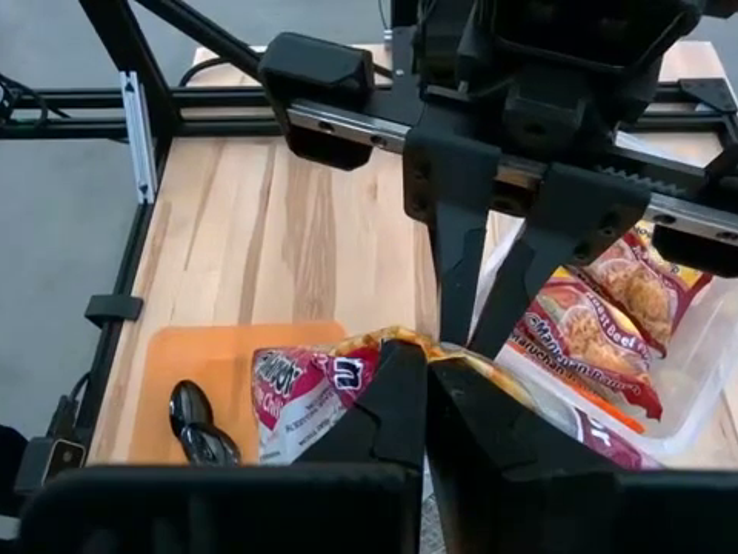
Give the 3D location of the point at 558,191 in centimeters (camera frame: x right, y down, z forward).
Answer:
(6.0, -2.7, 15.7)

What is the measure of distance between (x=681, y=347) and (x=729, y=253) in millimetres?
293

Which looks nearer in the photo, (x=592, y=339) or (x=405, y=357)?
(x=405, y=357)

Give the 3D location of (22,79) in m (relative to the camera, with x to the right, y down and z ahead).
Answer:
(-1.414, -0.806, 2.056)

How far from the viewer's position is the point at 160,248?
0.598 m

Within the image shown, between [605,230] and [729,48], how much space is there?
253.5cm

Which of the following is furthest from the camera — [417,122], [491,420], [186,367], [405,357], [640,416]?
[186,367]

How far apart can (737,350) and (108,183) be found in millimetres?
1882

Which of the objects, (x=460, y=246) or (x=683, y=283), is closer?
(x=460, y=246)

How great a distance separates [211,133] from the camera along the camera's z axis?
678mm

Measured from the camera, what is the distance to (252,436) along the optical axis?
0.486 metres

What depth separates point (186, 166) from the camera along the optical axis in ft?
2.159

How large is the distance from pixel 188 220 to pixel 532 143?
532 mm

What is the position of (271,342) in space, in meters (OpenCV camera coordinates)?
(-0.103, 0.069, 0.532)

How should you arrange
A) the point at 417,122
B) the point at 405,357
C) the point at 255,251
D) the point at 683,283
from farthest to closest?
the point at 255,251 → the point at 683,283 → the point at 417,122 → the point at 405,357

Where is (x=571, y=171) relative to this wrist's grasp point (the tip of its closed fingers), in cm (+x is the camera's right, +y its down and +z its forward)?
(5.0, -5.2, 4.4)

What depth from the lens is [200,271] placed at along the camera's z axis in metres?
0.581

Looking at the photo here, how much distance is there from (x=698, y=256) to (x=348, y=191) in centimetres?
48.1

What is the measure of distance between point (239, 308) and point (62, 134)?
38.3cm

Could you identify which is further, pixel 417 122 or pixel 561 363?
pixel 561 363

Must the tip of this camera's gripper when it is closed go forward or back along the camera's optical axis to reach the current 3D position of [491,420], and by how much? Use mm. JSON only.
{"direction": "back", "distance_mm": 40}

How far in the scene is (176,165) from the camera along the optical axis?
2.166ft

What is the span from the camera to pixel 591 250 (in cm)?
17.1

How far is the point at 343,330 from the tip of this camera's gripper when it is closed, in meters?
0.433

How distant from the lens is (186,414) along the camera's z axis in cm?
47.0

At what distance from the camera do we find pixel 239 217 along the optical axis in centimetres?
61.6

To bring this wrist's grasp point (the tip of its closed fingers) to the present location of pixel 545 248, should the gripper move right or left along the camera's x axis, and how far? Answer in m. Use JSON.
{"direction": "right", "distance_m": 0.045}
